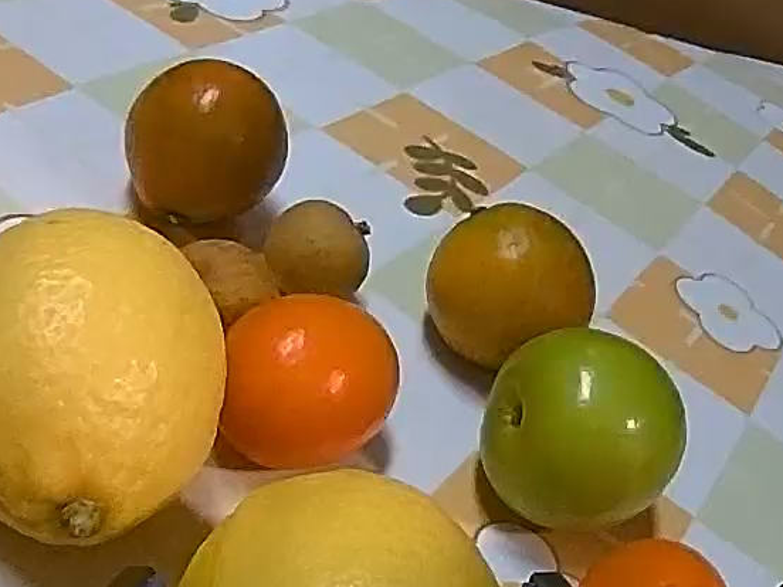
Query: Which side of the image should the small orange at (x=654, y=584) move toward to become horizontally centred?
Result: left
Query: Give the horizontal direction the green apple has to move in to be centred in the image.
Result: left
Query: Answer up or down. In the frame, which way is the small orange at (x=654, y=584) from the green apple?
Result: down
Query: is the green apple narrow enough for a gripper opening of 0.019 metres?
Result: No
